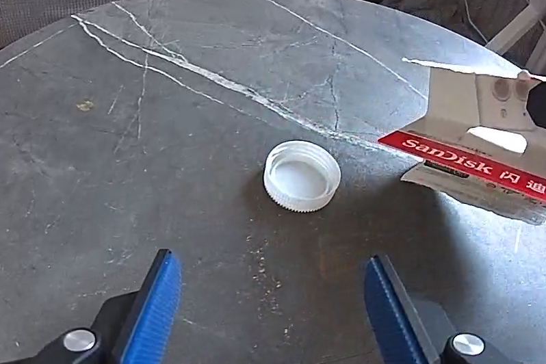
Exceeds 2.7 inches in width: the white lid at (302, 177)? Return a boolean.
False
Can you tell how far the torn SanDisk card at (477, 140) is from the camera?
6.3 inches.
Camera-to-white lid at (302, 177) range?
7.2 inches.
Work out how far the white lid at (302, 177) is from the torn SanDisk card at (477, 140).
3.0 inches.
